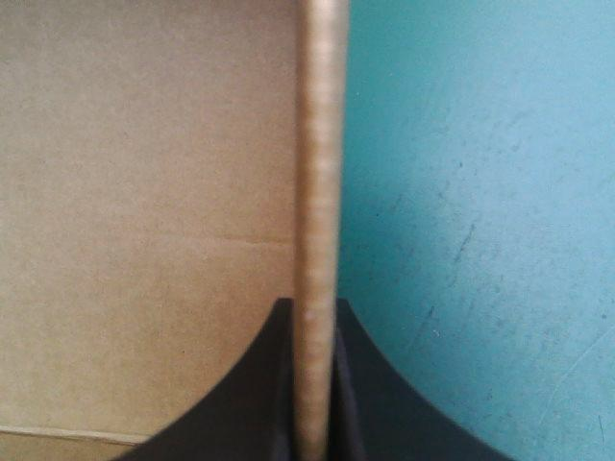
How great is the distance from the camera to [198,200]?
16.5 cm

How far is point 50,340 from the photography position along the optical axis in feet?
0.594

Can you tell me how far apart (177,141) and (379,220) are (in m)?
0.167

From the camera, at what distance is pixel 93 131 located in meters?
0.164

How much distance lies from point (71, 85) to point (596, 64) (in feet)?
0.916

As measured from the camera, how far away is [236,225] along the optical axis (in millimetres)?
165

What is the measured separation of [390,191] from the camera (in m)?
0.301

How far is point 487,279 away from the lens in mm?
273

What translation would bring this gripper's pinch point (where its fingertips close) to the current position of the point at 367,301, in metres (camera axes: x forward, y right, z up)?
(0.167, 0.036, -0.024)

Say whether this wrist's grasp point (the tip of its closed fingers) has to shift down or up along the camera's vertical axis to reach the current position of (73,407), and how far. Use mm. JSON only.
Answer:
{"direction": "down", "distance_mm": 44}

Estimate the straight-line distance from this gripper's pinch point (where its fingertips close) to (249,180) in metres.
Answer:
0.061

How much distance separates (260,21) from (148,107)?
0.047 meters

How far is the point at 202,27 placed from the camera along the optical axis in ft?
0.506

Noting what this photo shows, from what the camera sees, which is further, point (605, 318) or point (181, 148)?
point (605, 318)

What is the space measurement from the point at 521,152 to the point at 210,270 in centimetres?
20.5

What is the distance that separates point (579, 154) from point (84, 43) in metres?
0.257

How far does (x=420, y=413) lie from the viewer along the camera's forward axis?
7.2 centimetres

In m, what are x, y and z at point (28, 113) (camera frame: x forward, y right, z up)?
(0.166, -0.096, 0.033)

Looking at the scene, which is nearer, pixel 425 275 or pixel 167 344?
pixel 167 344

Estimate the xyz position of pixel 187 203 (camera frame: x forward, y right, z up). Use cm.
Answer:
(16.5, -4.1, 0.2)

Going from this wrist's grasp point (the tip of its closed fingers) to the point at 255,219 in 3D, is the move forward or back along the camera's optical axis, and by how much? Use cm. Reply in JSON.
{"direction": "forward", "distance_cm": 4.1}

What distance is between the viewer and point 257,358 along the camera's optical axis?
89 millimetres

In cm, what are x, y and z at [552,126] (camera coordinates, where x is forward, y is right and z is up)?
(28.1, 14.4, 4.8)

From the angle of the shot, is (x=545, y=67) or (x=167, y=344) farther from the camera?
(x=545, y=67)
